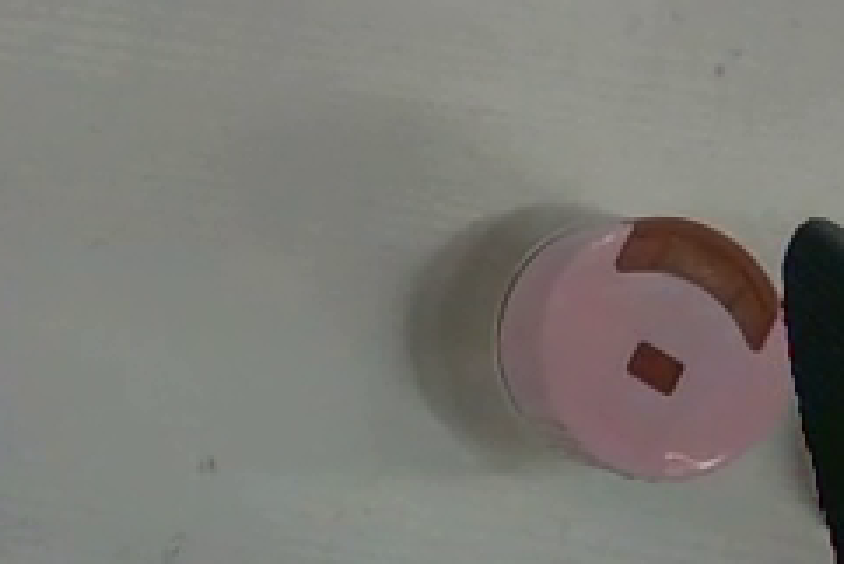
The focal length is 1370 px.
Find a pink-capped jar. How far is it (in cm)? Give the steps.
Location: (639, 324)
Endpoints: (642, 218), (642, 478)
Size in pixels = 478 - 218 = 260 px
Real size ≈ 4.5 cm
Depth = focal length · real size / size in pixels = 1370 · 4.5 / 260 = 23.7 cm
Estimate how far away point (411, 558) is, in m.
0.331
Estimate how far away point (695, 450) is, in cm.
23.9
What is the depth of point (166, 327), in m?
0.332
